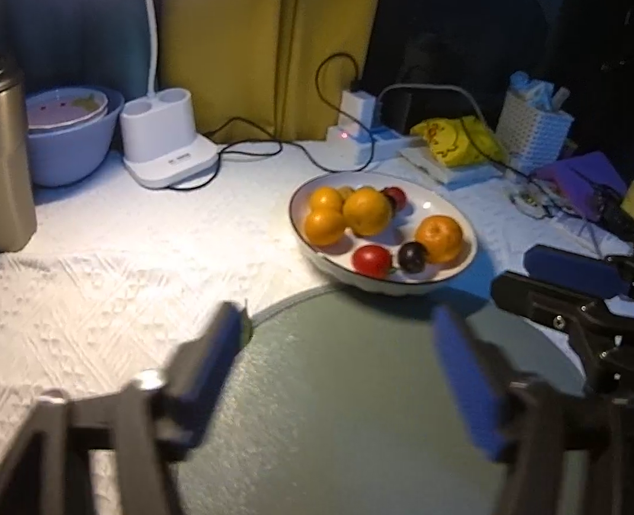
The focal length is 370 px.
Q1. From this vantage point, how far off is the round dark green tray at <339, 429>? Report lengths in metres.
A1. The depth is 0.204 metres.

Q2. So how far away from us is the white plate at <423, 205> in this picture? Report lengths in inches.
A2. Maybe 15.0 inches.

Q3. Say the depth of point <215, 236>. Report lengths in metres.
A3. About 0.322 metres from the camera.

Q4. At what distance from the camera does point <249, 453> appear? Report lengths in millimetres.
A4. Approximately 185 millimetres.

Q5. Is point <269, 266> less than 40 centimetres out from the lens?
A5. Yes.

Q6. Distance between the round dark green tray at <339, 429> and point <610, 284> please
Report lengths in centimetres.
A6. Around 17.1 centimetres.

